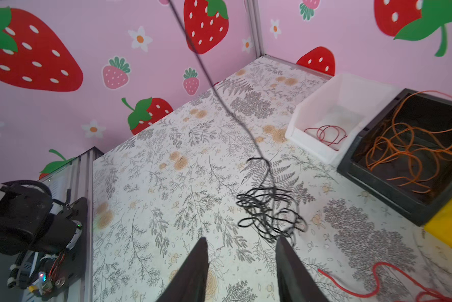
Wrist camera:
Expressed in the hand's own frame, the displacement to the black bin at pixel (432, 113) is 0.321 m to the right, 0.009 m up and 0.215 m forward.
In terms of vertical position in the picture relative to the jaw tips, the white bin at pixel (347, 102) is further up.
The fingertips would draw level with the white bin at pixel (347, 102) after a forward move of 0.342 m.
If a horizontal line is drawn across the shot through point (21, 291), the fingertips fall above it.
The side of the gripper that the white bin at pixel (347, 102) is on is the right.
